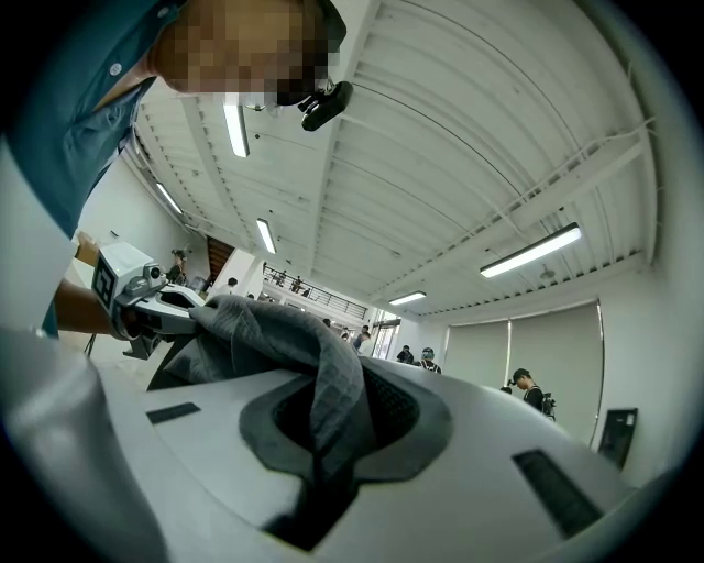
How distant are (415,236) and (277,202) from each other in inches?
78.33

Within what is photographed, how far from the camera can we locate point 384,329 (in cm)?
551.6

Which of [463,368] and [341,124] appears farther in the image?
[463,368]

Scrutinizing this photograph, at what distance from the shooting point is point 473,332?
3101 mm

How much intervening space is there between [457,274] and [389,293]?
1553mm

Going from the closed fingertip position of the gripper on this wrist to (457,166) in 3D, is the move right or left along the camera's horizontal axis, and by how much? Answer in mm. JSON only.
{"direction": "right", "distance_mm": 848}

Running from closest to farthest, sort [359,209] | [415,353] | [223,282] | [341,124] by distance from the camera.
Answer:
[341,124] < [359,209] < [223,282] < [415,353]

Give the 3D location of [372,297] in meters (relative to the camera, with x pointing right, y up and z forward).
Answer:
(0.530, -0.463, 4.326)

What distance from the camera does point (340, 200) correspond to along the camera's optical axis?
185.5 cm

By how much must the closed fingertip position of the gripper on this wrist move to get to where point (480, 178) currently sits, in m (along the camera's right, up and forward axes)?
(1.061, 0.887, 0.941)

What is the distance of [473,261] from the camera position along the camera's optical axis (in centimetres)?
196.8

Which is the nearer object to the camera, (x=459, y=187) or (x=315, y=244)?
(x=459, y=187)

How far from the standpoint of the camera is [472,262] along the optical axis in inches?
78.58

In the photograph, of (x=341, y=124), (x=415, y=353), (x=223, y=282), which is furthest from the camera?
(x=415, y=353)

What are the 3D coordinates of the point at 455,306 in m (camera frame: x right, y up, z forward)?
(2.406, -0.614, 3.483)

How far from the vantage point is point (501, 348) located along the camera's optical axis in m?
2.374

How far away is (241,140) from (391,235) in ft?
6.463

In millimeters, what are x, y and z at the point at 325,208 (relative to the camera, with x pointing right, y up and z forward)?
(-351, 929, 2056)

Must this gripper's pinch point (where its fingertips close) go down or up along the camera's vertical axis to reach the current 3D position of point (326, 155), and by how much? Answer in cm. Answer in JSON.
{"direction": "up", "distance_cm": 115.1}

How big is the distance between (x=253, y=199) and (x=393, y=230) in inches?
86.18

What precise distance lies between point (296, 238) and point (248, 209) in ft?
3.389

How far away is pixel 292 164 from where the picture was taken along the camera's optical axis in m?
1.532

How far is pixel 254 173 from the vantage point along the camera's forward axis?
174.2 centimetres

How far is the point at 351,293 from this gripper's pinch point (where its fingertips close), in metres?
4.339

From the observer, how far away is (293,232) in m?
2.863

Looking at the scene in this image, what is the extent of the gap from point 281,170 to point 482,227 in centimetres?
231.5

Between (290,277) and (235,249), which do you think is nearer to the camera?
(235,249)
